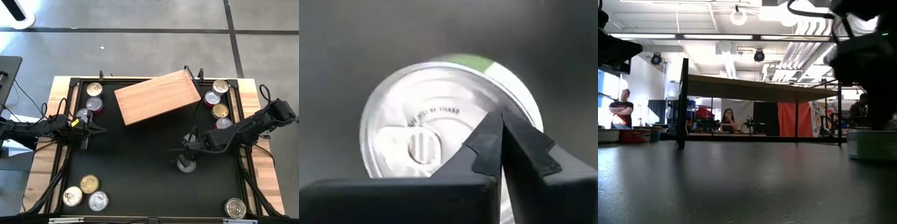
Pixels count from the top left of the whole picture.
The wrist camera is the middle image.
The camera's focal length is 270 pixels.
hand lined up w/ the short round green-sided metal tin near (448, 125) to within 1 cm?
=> Nope.
